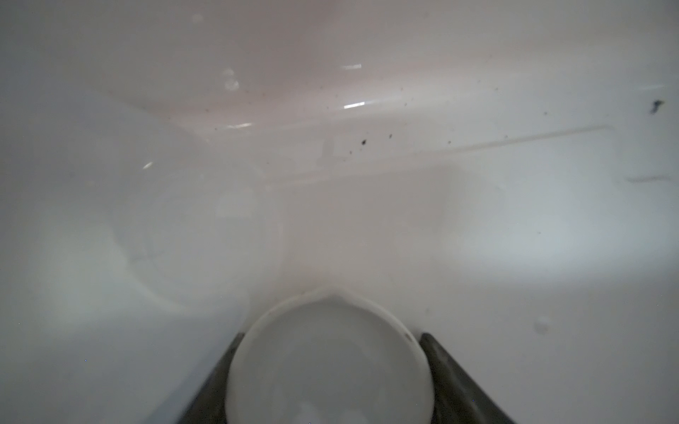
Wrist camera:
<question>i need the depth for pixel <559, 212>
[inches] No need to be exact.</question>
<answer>3</answer>
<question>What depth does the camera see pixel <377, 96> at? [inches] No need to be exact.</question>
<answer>3</answer>
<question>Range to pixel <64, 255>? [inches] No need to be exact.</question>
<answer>4</answer>
